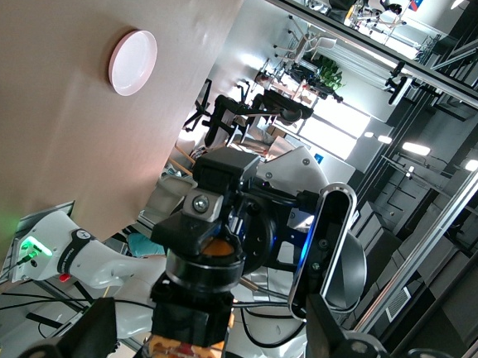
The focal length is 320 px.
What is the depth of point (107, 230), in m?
1.336
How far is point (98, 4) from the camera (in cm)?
67.4
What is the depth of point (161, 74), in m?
1.072
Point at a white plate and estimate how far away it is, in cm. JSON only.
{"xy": [132, 60], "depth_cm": 86.5}
